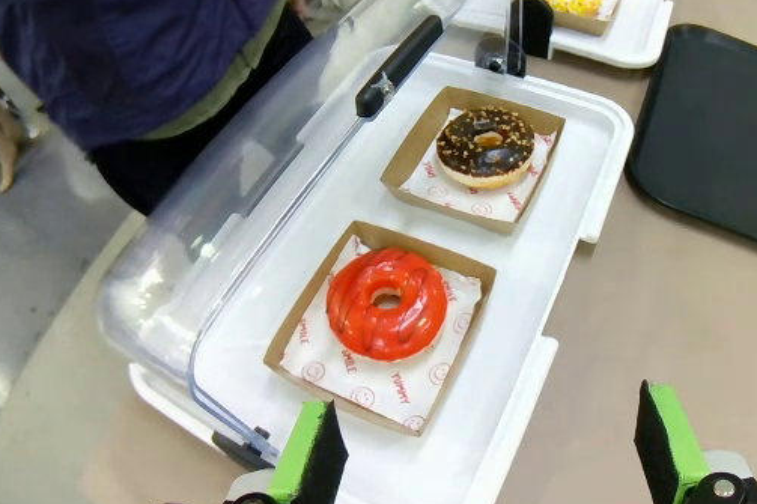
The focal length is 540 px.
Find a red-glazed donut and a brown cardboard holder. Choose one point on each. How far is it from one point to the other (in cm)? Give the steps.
Red-glazed donut: at (381, 334), depth ~ 39.0 cm
Brown cardboard holder: at (378, 236), depth ~ 44.9 cm
Difference in the image plane ~ 7.5 cm
Depth difference = 44.9 - 39.0 = 5.9 cm
Distance = sqrt(difference in the image plane**2 + depth difference**2) = sqrt(7.5**2 + 5.9**2) = 9.5 cm
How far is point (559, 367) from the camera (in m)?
0.412
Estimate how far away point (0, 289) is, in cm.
155.6
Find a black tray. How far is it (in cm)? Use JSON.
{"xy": [739, 149], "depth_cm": 53.5}
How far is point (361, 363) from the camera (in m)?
0.408
